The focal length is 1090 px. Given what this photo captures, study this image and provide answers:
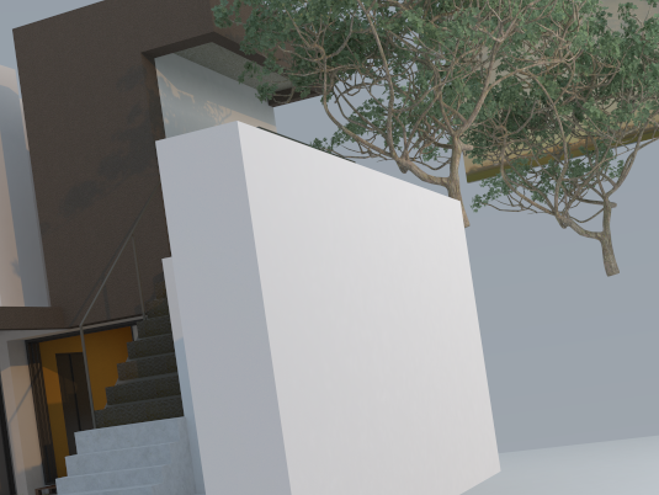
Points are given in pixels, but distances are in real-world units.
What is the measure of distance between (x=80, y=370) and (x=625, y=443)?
824cm

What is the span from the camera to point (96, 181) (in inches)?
522

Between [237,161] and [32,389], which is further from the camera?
[32,389]

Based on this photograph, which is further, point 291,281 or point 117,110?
point 117,110

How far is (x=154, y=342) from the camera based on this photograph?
11.4m

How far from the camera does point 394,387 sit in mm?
7080

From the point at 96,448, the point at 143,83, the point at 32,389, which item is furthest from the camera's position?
the point at 32,389

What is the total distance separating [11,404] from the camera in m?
13.9

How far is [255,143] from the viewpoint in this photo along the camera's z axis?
5.76 metres

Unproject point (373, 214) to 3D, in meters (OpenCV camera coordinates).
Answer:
(0.30, -0.21, 7.30)

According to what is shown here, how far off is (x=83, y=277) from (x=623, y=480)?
6837 millimetres

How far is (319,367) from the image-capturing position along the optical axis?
5.99 m

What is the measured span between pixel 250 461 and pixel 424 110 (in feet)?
23.5

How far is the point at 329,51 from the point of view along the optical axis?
1180cm

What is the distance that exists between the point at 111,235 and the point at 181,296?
7687mm

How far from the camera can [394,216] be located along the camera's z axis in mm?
7713

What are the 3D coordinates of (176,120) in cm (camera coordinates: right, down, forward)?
(-188, -155, 1361)

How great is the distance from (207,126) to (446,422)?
24.2 feet

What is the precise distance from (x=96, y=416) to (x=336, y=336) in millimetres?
5191

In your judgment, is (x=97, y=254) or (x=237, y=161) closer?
(x=237, y=161)

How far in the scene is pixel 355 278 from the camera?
22.2 ft

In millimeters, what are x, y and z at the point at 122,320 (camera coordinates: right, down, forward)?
(-2574, 916, 13547)

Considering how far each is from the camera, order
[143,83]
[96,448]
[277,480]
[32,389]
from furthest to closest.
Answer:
[32,389]
[143,83]
[96,448]
[277,480]
